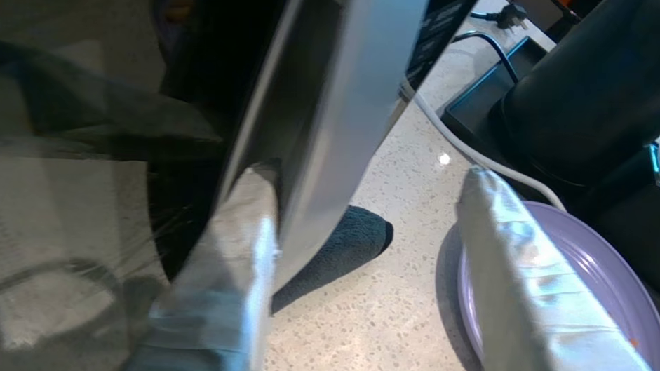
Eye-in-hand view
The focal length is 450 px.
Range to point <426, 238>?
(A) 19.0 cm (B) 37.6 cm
B
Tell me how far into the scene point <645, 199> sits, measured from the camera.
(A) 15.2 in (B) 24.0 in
A
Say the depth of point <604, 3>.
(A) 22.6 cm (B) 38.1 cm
B
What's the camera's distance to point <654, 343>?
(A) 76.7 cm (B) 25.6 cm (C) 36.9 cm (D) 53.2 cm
C
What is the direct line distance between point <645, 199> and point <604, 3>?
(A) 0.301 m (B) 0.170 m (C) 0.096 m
B
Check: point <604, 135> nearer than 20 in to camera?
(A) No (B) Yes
B
